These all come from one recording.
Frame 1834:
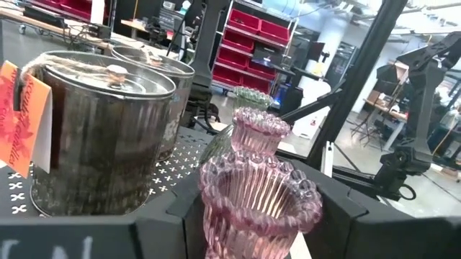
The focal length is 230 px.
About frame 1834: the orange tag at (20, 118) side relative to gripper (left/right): left
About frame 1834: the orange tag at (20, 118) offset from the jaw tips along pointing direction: 0.012 meters
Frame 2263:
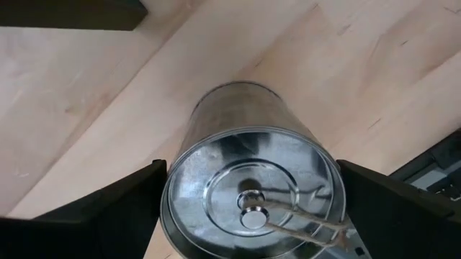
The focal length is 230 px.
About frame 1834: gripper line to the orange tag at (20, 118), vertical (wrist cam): 0.023 meters up
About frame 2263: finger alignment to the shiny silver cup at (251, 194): 0.002 meters left and 0.001 meters down
